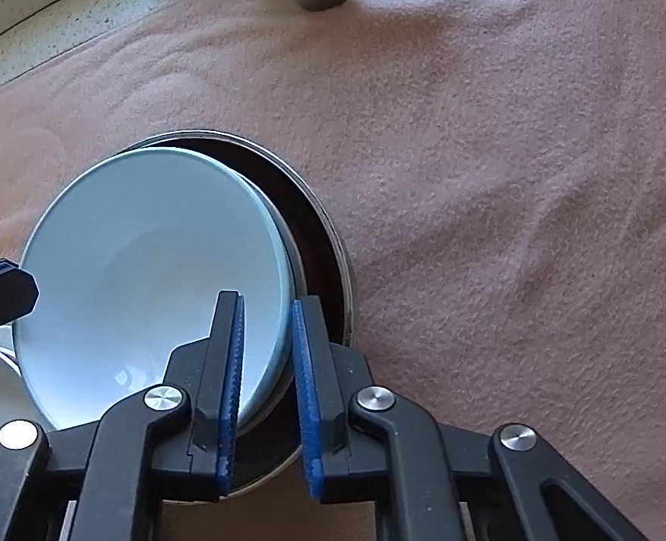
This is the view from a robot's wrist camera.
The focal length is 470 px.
Query: what is distance of the blue bowls @ [147, 279] to the camera
Result: Around 16.8 cm
Query: how far is it pixel [240, 37] to the blue bowls @ [147, 279]
Result: Around 17.8 cm
Query: Distance of pixel [266, 299] from camera < 6 cm? Write 1 for yes and 0 for no.
Result: 0
Query: Estimate how far from the lens pixel [105, 446] is.
Result: Around 6.7 cm
Query: Which one's further back, pixel [135, 383] or pixel [240, 37]?
Result: Pixel [240, 37]
Query: I'm trying to figure out how much farther back pixel [616, 193] is than the pan @ [322, 241]. Any idea?
Result: Around 3.3 cm
Query: Please determine how far apart the pan @ [322, 241] and pixel [135, 383] are.
Result: Around 8.7 cm
Query: Distance from pixel [105, 446] to pixel [651, 348]?
Result: Around 22.1 cm
